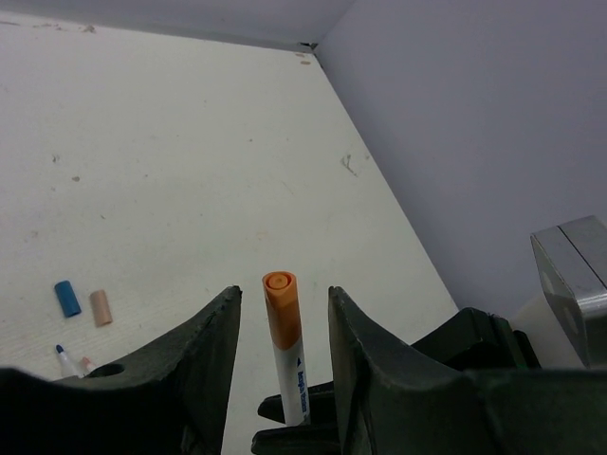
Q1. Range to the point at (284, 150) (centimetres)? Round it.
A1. 59 cm

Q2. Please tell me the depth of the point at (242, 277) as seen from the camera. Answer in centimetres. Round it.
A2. 44 cm

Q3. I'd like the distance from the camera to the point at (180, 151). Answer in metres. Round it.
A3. 0.46 m

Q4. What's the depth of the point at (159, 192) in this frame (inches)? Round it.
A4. 17 in

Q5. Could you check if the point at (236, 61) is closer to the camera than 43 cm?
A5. no

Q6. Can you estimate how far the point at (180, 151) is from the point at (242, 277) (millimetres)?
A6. 177 mm

